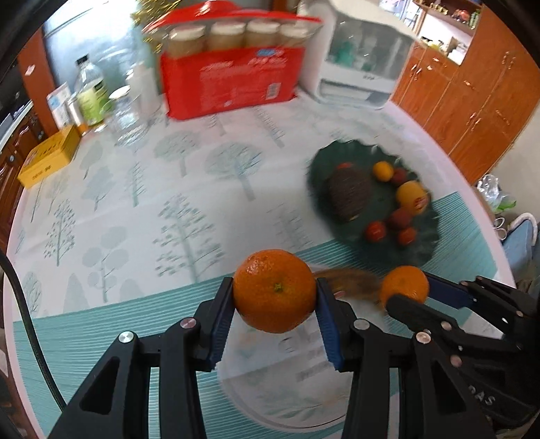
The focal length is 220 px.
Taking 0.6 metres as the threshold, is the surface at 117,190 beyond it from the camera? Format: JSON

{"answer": false}

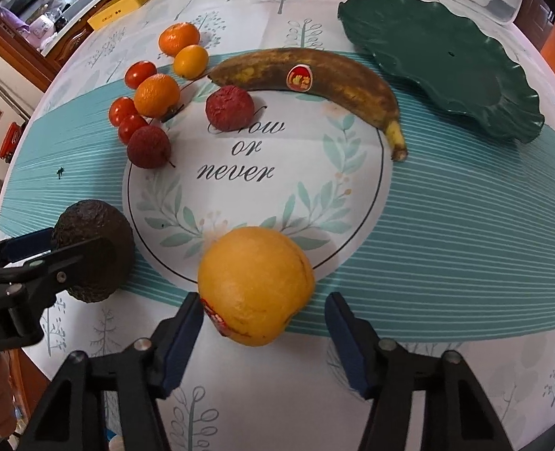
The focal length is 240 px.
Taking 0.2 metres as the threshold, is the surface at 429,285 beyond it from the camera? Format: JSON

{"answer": false}

